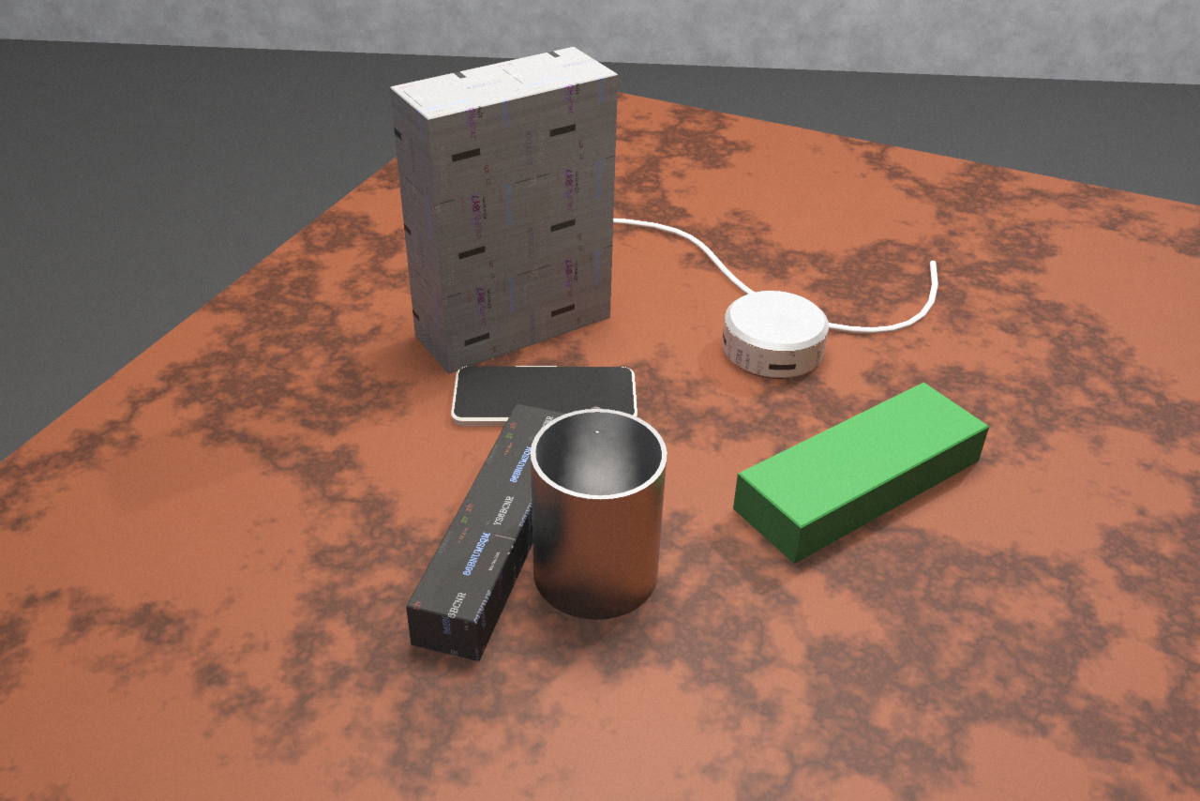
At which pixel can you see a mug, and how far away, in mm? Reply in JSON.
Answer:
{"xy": [597, 533], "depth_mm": 657}

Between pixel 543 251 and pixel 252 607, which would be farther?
pixel 543 251

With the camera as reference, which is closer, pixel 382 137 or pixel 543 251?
pixel 543 251

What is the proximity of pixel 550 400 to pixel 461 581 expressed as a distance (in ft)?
0.725

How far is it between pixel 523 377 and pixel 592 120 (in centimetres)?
20.6

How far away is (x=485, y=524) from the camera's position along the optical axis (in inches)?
28.24

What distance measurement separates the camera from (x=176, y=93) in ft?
9.769

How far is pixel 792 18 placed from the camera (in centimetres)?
310.4

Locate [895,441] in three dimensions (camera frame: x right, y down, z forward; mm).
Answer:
(210, 29, 792)

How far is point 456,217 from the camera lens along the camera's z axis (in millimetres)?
821

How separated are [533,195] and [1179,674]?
545 mm

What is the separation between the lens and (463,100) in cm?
78.8

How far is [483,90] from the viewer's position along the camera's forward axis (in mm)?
802

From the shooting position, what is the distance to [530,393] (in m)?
0.871

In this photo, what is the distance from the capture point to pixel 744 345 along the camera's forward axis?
0.894m

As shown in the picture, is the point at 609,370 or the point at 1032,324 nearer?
the point at 609,370

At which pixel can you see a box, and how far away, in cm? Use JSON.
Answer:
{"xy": [507, 202], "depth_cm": 83.9}

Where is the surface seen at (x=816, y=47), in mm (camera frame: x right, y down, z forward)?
(612, -999, 3152)

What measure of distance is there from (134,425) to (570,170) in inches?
15.11
